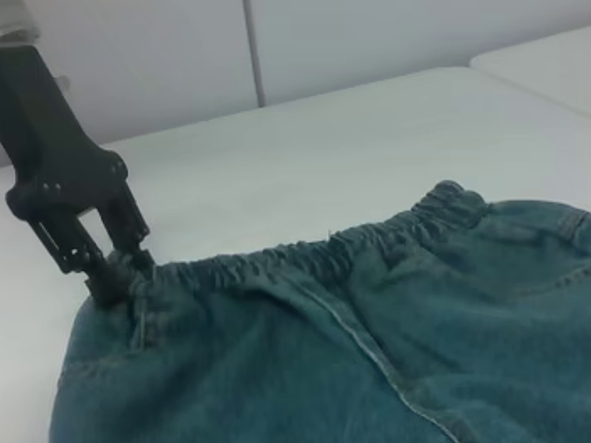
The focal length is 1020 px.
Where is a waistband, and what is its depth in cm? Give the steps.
Location: (448, 208)
Edges: (192, 289), (486, 202)
Apparent span = √((486 - 192)² + (289 - 202)²) = 307 px
Physical span ≈ 19.5 cm
Depth = focal length · physical span / apparent span = 1020 · 19.5 / 307 = 64.8 cm
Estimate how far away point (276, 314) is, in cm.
56.6
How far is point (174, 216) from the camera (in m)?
0.733
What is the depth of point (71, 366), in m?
0.543
